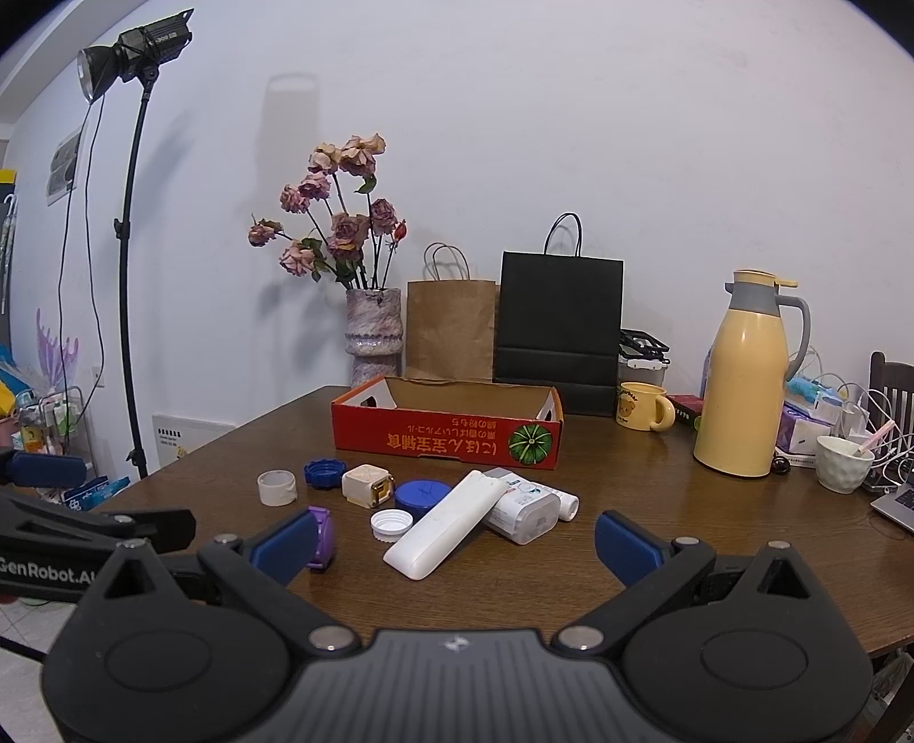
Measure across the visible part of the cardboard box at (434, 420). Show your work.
Physical span ≈ 33.0 cm
Edge pixels: (331, 413), (561, 429)
Span in the image = sqrt((561 - 331)^2 + (429 - 413)^2) = 231 px
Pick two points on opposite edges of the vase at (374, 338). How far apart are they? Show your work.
Physical span ≈ 12.9 cm
Edge pixels: (345, 338), (402, 338)
Span in the image = 402 - 345 = 57 px
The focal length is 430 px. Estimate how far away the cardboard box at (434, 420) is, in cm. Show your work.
Distance from the camera = focal length * physical span / span in the image = 430 * 33.0 / 231 = 61.4 cm
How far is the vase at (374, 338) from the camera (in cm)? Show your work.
Distance from the camera = focal length * physical span / span in the image = 430 * 12.9 / 57 = 97.3 cm
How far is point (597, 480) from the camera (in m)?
0.550
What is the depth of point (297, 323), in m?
1.066
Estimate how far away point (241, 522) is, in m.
0.406
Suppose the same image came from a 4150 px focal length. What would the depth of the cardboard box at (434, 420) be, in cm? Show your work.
Distance from the camera = focal length * physical span / span in the image = 4150 * 33.0 / 231 = 592.9 cm
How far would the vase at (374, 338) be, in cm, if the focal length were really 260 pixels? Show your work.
Distance from the camera = focal length * physical span / span in the image = 260 * 12.9 / 57 = 58.8 cm
